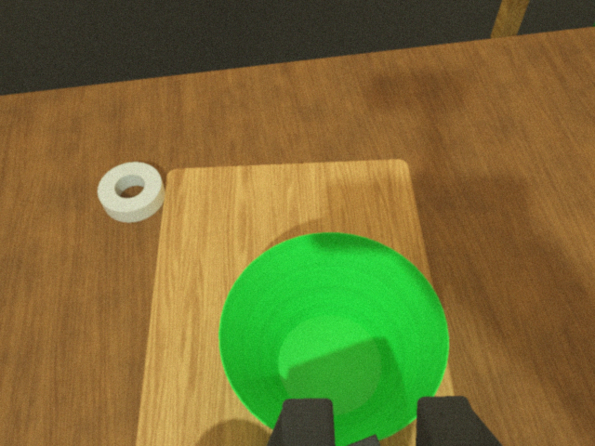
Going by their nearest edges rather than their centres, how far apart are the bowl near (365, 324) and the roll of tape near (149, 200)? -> 16.9 centimetres
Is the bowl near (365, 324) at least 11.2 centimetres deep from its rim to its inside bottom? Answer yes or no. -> no
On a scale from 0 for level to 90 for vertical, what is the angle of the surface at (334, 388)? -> 0 degrees
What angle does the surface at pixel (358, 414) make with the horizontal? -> 60 degrees
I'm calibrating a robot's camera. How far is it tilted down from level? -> 56 degrees
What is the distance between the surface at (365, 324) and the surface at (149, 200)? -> 25.5 centimetres
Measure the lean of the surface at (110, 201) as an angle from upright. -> 89 degrees
